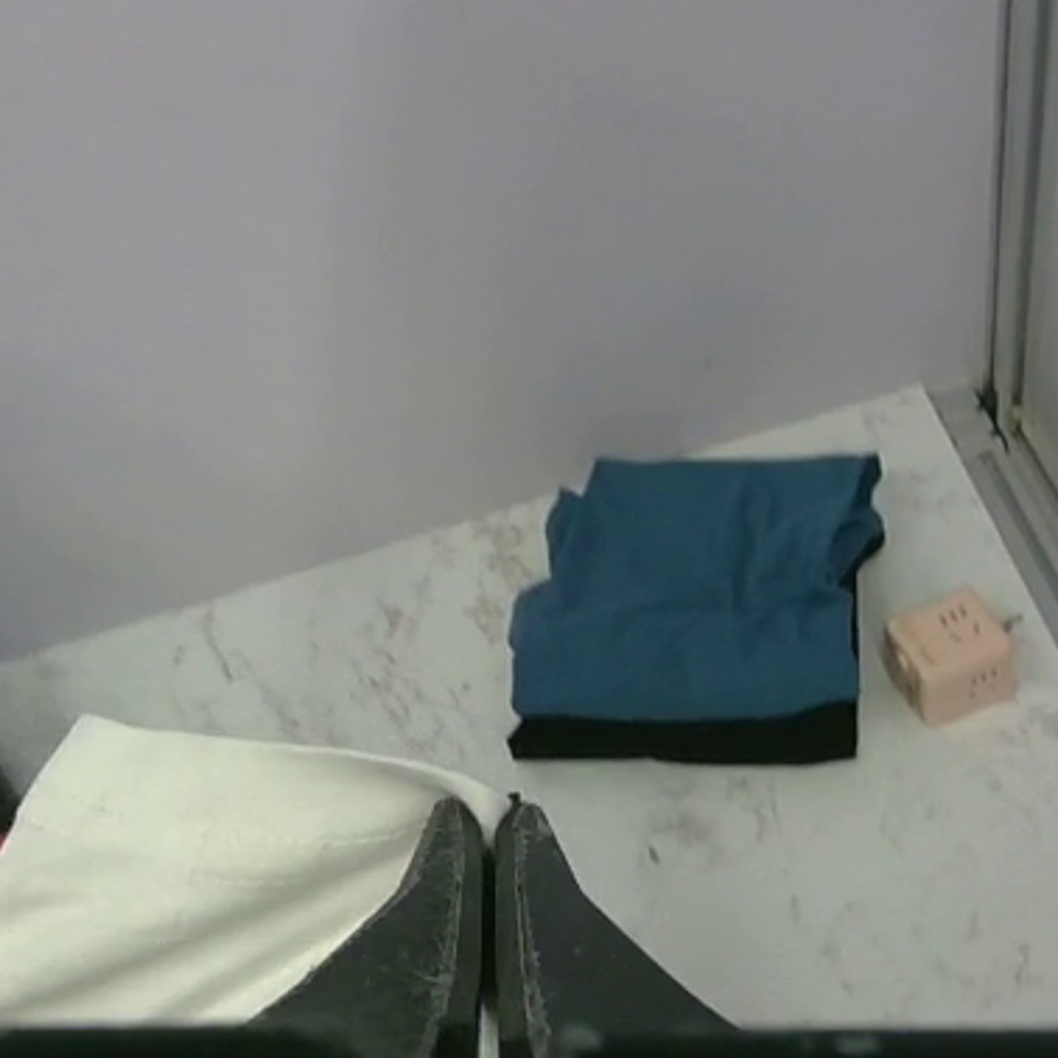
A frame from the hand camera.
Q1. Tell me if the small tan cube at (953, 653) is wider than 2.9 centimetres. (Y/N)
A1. Y

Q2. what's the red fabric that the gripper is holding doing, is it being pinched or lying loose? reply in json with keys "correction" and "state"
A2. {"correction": "the fabric at the gripper is white, not red", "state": "pinched between the jaws"}

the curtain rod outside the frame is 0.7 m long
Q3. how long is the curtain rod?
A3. 0.7 m

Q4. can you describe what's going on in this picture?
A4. a gripper is pinching the edge of a white piece of fabric over a pale marbled surface. next to it there's a folded blue fabric item lying on top of a black one, with a small pinkish cube with slots off to the right. a plain greyish wall runs along the back.

